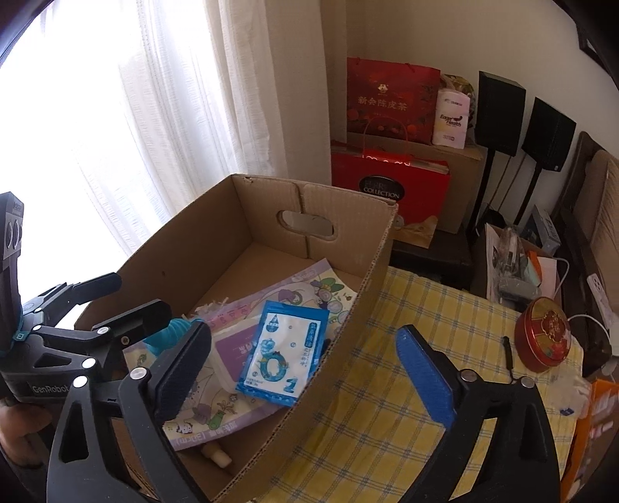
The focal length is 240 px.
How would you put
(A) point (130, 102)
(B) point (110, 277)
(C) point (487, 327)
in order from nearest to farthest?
(B) point (110, 277) → (A) point (130, 102) → (C) point (487, 327)

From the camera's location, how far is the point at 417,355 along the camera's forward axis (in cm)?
8.2

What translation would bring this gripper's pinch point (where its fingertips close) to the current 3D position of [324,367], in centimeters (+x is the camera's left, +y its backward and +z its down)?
(-1.3, -1.3, 3.5)

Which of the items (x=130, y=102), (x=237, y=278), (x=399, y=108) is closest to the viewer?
(x=130, y=102)

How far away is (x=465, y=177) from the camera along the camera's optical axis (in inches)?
20.05

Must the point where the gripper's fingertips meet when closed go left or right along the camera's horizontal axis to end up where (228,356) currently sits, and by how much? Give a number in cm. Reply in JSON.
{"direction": "left", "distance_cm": 8.4}

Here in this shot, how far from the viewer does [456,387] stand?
0.058 meters

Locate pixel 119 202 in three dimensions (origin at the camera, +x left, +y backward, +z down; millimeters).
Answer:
(268, -264, -79)

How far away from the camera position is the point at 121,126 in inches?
8.31

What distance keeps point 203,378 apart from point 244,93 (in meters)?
0.332

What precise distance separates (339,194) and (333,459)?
307mm

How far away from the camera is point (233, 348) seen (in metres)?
0.245

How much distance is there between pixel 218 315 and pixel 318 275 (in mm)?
158

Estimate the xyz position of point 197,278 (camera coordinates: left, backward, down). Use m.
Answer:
(0.168, -0.348, 0.033)

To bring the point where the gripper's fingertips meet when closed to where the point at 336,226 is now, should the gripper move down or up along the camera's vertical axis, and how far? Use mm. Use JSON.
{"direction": "up", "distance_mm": 76}

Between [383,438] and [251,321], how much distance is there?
21.0 centimetres

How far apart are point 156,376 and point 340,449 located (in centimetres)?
23.5

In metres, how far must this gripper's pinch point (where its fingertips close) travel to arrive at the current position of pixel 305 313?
0.146

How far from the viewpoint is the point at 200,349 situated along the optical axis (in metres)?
0.090

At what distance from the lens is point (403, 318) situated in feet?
0.990

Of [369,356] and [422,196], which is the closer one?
[369,356]

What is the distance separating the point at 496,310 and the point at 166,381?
1.366ft

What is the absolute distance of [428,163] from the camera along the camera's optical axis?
48.6 cm

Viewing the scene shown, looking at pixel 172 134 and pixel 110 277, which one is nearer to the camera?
pixel 110 277

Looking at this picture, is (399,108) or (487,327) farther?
(399,108)

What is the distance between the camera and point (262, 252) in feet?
1.375

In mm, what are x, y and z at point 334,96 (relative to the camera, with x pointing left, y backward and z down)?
(-78, -503, -410)
